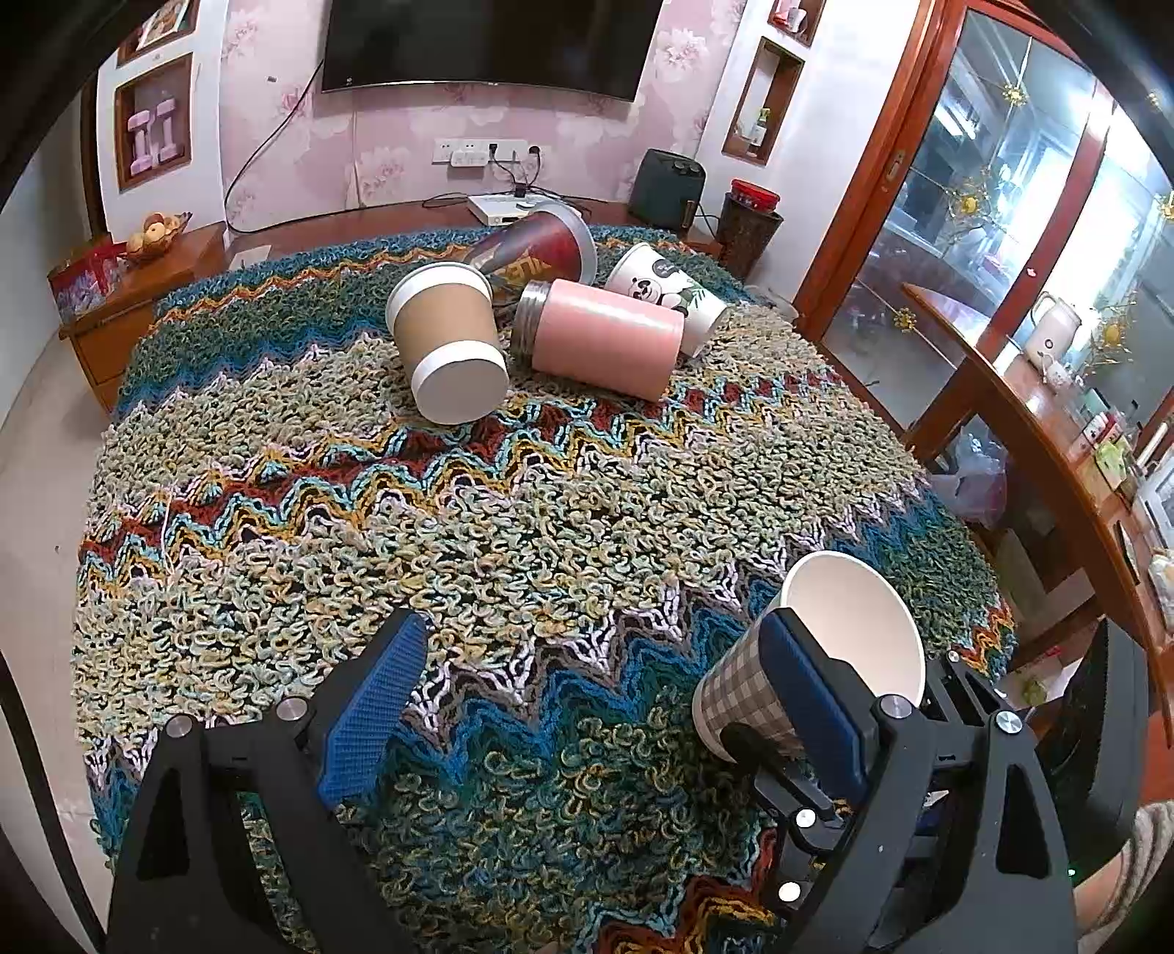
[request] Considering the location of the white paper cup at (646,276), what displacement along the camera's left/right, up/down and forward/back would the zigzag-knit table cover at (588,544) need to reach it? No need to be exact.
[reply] Right: 43mm, up: 189mm, forward: 84mm.
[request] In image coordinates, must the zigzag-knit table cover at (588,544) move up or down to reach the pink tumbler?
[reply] Up.
